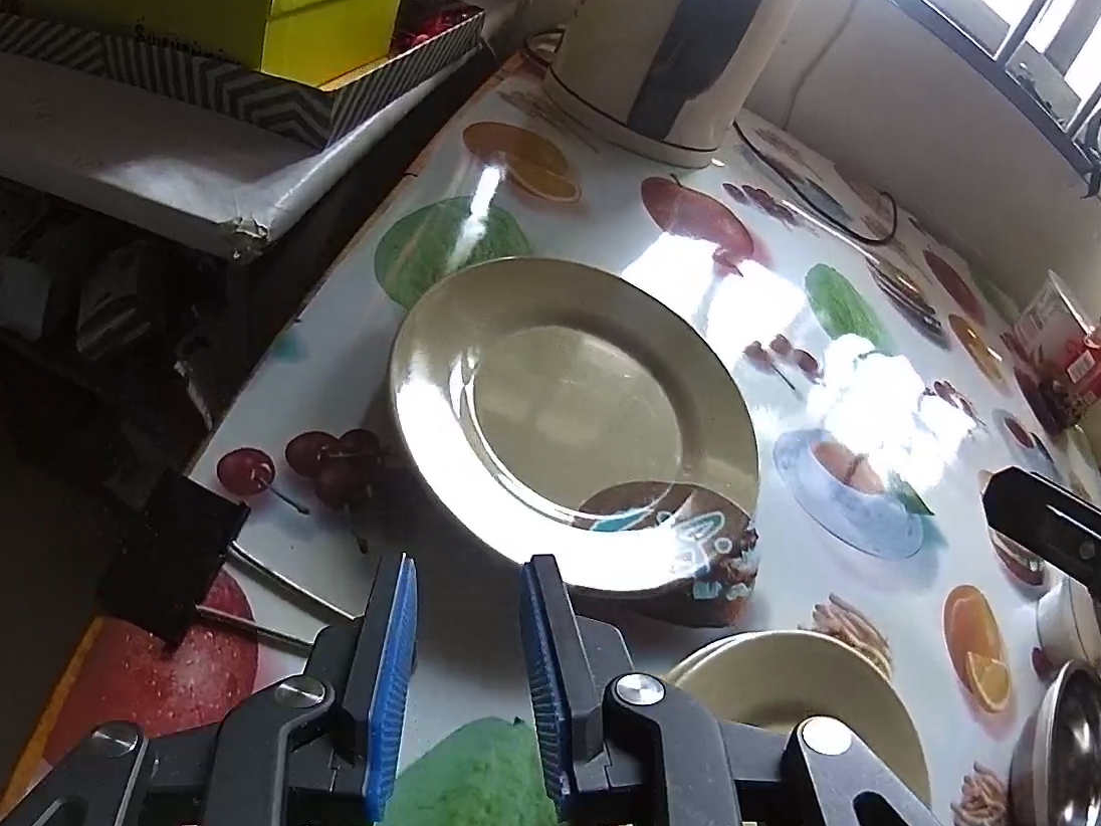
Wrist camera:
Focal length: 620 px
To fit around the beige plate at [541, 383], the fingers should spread 13.8 cm.
